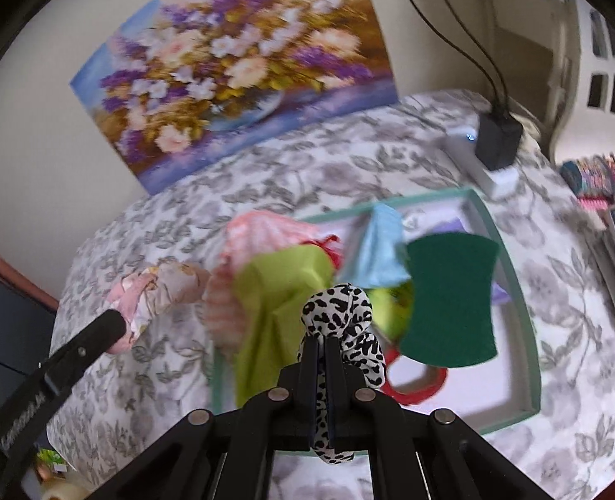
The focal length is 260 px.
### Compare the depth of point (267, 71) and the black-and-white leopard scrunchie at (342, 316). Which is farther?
Looks like point (267, 71).

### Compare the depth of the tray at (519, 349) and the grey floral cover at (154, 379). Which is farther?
Looks like the grey floral cover.

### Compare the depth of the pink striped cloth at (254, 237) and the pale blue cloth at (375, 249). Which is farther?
Looks like the pink striped cloth.

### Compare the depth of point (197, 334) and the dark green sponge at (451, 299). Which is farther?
Looks like point (197, 334).

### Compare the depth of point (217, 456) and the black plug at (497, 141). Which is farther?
Looks like the black plug at (497, 141).

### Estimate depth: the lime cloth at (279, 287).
Maybe 22.7 cm.

